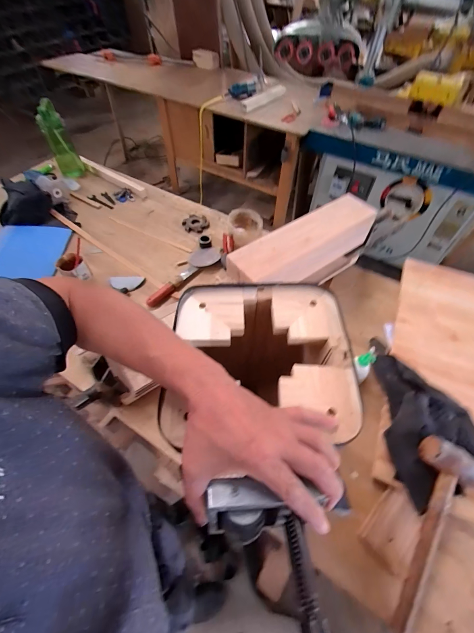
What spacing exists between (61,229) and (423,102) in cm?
192.7

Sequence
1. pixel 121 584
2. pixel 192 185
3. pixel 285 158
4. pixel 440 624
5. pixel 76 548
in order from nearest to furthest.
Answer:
pixel 76 548, pixel 121 584, pixel 440 624, pixel 285 158, pixel 192 185

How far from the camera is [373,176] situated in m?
1.576

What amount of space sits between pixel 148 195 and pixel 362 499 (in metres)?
1.213

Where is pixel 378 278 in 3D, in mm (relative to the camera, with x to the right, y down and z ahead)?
(467, -125, 920)

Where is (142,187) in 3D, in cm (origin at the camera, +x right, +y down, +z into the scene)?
(-38.6, -52.4, 113.7)

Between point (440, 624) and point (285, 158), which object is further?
point (285, 158)

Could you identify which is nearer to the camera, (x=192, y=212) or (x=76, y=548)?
(x=76, y=548)

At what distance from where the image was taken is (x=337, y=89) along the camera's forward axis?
67.68 inches

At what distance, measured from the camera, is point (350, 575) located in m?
0.528

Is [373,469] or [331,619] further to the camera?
[331,619]

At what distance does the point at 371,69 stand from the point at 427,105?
1.510 feet

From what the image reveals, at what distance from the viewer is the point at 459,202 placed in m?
1.444

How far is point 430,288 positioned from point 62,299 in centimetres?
97.0

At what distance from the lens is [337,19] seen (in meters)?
1.719

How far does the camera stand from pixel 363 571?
1.732ft

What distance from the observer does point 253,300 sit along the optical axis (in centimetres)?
42.9

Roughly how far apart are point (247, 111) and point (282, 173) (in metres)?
0.408

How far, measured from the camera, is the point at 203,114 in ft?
5.552

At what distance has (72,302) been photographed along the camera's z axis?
1.059 ft

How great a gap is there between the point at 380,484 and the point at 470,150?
1.808 metres

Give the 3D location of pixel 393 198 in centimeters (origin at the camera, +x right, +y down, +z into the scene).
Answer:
(89.7, -67.5, 159.5)

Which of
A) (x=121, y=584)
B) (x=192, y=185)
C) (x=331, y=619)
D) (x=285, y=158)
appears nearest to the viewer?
(x=121, y=584)
